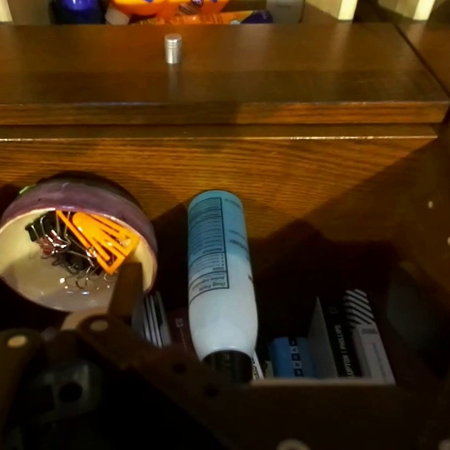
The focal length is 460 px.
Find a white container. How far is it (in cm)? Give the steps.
Pixel: (223, 313)
Edges: (189, 286), (253, 285)
Apparent span = sqrt((253 - 189)**2 + (286 - 285)**2) = 64 px
Actual span ~ 3.8 cm
Depth = focal length * actual span / apparent span = 460 * 3.8 / 64 = 27.3 cm
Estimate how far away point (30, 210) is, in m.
0.272
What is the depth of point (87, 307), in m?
0.345
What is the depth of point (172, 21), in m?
0.489
